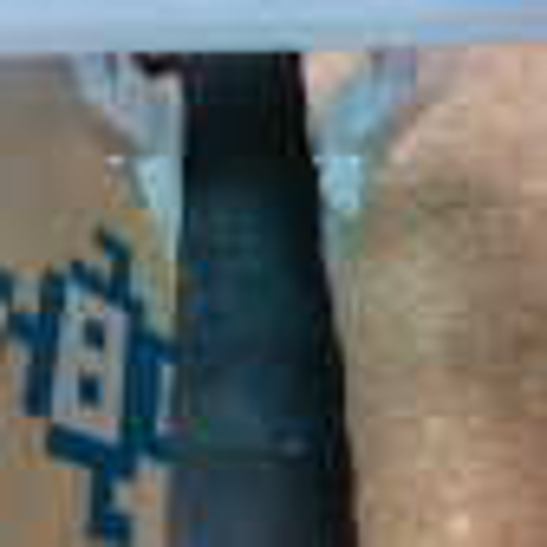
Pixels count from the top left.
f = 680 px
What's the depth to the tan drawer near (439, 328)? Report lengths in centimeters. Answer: 26
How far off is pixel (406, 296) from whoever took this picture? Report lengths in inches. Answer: 11
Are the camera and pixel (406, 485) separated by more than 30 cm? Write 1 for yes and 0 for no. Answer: 0
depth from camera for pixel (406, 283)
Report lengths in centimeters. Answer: 28
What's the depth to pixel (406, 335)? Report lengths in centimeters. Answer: 27
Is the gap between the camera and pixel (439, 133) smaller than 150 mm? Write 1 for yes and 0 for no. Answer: 0
